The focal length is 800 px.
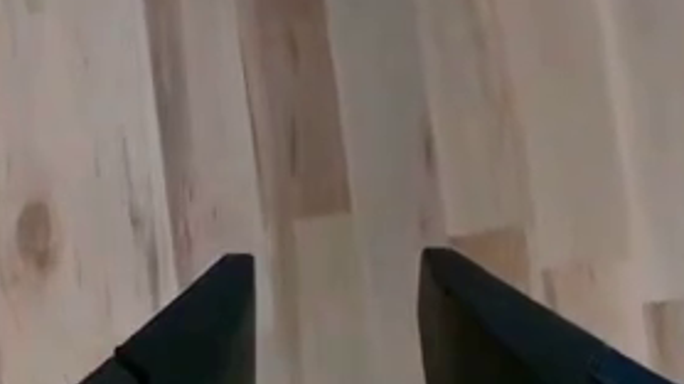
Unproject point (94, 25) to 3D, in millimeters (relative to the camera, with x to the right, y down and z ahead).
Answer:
(-122, -81, 376)

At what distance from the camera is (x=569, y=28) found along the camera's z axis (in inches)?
15.87

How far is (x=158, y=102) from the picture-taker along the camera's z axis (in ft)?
1.245

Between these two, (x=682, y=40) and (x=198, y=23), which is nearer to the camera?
(x=198, y=23)

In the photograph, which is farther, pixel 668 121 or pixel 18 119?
pixel 668 121

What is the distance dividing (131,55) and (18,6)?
61 mm

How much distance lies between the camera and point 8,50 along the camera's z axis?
37.1cm

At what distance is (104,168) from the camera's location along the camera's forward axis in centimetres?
37.7

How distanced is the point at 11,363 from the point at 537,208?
0.873 feet

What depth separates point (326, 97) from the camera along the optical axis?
0.389 m

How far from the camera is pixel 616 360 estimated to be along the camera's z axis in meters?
0.076

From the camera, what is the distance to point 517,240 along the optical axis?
400 mm

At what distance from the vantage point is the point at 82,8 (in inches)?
14.76

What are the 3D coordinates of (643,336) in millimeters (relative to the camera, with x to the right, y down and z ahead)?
(145, 70, 408)

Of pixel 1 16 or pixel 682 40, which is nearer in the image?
pixel 1 16

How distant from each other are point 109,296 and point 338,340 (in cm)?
11.2

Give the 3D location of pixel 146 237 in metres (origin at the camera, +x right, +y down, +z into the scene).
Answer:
(-0.096, 0.022, 0.379)

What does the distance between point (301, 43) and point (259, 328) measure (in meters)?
0.140

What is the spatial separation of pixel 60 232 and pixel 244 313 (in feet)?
1.033

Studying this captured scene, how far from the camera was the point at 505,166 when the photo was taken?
0.400 metres

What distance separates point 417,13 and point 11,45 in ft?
0.656
